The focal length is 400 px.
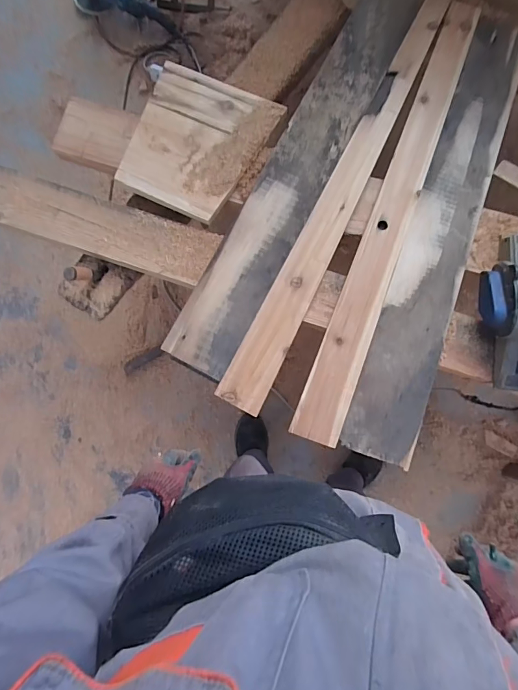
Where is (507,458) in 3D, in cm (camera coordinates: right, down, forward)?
(81.5, 37.2, 132.0)

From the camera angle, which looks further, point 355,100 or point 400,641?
point 355,100

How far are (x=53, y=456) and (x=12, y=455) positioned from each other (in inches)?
6.03

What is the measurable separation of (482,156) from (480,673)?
0.980 m

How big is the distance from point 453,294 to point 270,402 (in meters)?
0.726

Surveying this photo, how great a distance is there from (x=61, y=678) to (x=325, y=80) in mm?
1105

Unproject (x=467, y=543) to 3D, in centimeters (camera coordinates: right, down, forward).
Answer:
(29.7, 28.3, 57.5)

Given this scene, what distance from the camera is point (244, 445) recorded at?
135.5 cm

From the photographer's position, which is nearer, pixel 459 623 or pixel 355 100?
pixel 459 623

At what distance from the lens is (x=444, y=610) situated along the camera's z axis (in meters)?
0.236

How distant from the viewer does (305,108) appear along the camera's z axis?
0.926m

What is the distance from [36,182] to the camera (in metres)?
0.945

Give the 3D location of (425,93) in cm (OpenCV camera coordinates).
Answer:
(37.9, -57.2, 91.5)

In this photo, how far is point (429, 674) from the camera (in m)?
0.192

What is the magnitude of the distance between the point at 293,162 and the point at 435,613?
0.891 metres

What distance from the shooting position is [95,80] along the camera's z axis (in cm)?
155.7

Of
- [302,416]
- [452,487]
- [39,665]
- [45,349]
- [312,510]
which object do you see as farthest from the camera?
[45,349]

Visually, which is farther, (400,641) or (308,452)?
(308,452)

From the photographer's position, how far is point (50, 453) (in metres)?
1.442

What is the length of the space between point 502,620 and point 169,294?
125.4 cm

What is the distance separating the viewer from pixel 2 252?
1.510 metres

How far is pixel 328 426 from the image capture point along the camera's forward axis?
0.842 m

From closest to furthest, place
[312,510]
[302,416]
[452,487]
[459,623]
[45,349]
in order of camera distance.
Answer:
[459,623] → [312,510] → [302,416] → [452,487] → [45,349]
